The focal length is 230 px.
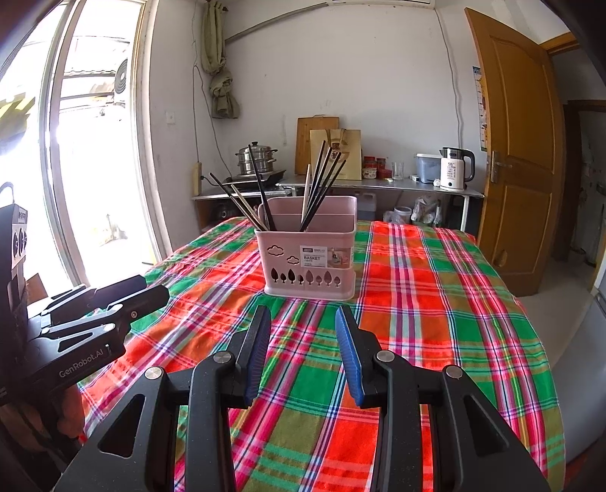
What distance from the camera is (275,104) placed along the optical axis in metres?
1.517

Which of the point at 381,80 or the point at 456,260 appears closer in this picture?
the point at 456,260

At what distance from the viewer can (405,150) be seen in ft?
4.595

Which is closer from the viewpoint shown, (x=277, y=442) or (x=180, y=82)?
(x=277, y=442)

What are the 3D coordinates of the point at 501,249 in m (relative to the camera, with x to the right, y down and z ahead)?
(1.280, -0.028, 1.076)

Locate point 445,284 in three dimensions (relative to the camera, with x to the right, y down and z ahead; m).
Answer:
(0.255, 0.053, 0.353)

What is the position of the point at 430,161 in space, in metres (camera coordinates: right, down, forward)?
(0.797, -0.570, 1.201)

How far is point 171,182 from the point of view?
4.226 ft

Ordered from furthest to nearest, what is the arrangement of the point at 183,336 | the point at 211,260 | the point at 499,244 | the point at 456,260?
the point at 499,244, the point at 211,260, the point at 456,260, the point at 183,336

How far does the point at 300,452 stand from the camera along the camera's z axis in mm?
150

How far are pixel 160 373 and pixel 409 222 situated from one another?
5.401 feet

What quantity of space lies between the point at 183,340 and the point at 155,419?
10.89 inches

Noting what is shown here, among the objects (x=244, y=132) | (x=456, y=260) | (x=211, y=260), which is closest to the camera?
(x=456, y=260)

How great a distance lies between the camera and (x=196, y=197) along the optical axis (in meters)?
1.469

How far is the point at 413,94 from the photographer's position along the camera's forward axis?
3.946 feet

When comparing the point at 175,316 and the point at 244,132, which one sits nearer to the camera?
the point at 175,316

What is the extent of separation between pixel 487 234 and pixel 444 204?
15.87 inches

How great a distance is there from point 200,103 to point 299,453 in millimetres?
1892

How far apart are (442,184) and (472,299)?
1.030m

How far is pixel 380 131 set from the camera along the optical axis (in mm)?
1405

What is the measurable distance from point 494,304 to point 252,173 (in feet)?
4.786

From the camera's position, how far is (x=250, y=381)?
71mm

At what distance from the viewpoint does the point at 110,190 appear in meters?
2.553
